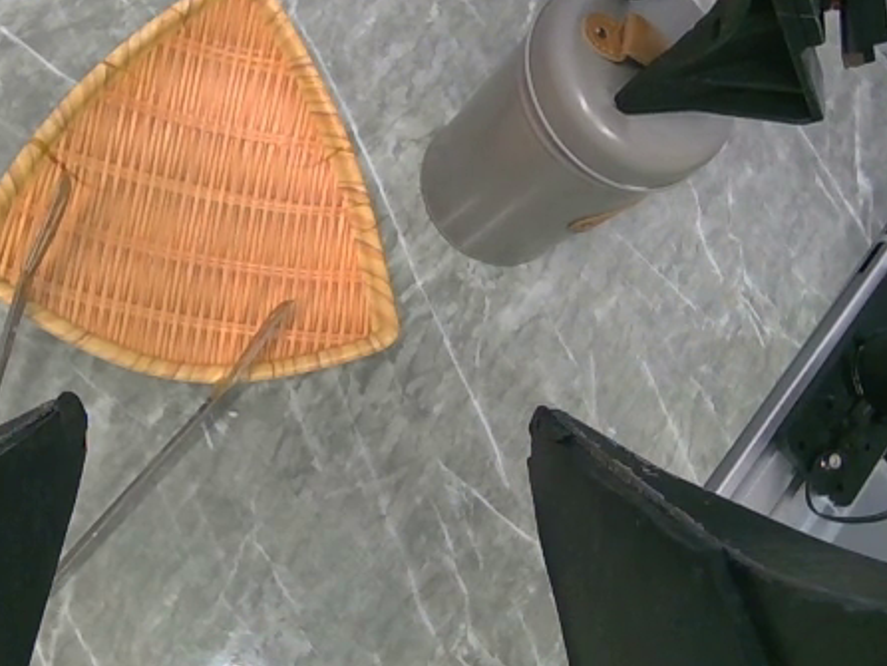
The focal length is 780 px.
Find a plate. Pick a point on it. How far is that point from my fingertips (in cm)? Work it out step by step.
Where the fingertips would meet: pixel (304, 421), depth: about 14.9 cm
Plate: pixel (201, 185), depth: about 45.6 cm
Ahead = object depth - fingertip depth = 45.6 - 14.9 = 30.7 cm
Right of the fingertips: about -7.2 cm
Down from the fingertips: about -10.2 cm
Straight-line distance = sqrt(ahead^2 + right^2 + down^2) = sqrt(30.7^2 + (-7.2)^2 + (-10.2)^2) = 33.1 cm
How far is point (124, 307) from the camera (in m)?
0.424
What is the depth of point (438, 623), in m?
0.451
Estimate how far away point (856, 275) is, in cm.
58.7
